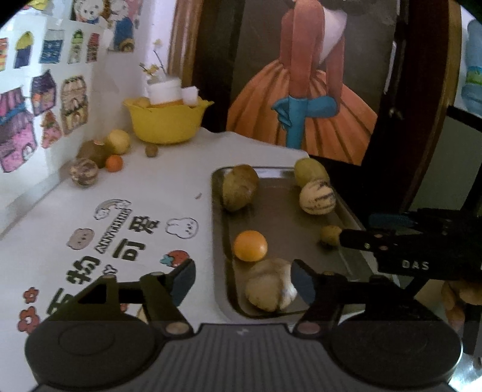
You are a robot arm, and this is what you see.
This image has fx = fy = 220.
Question: Do you know how wide the striped melon near [317, 196] is? Report lengths in mm. No need to be exact.
Answer: 51 mm

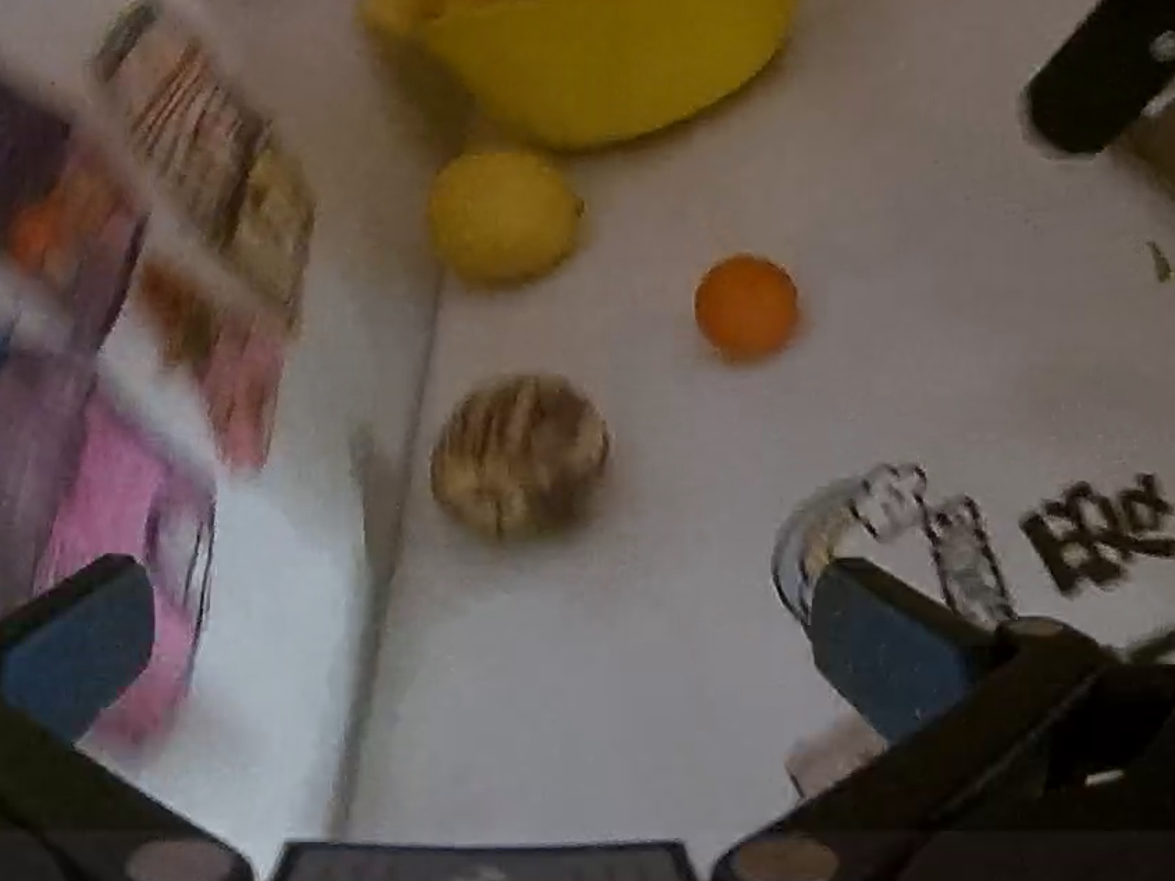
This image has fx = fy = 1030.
Question: Do you know how wide the lemon near [499, 214] is? Report lengths in mm. No need to be exact.
Answer: 62 mm

